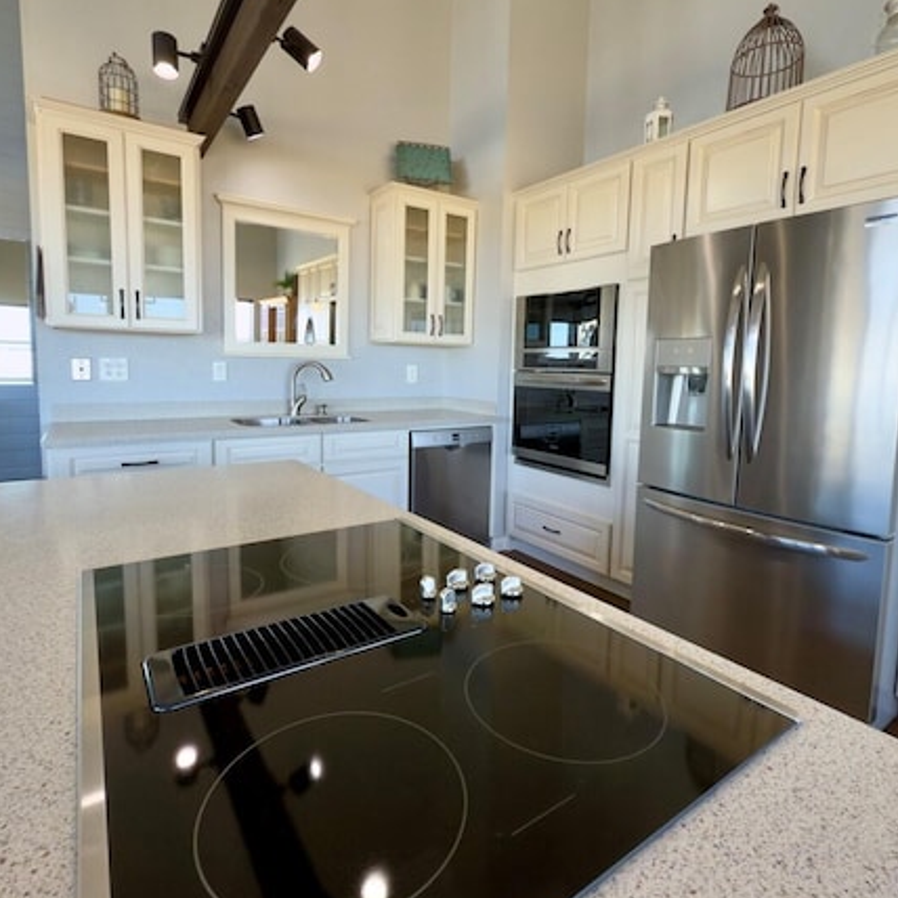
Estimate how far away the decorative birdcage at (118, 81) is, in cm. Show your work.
Edge pixels: (116, 52), (116, 114)
Real size ≈ 27.4 cm
Size in pixels = 114 − 52 = 62 px
Focal length ≈ 550 px
Distance from the camera = focal length × real size / size in pixels = 550 × 27.4 / 62 = 243.1 cm
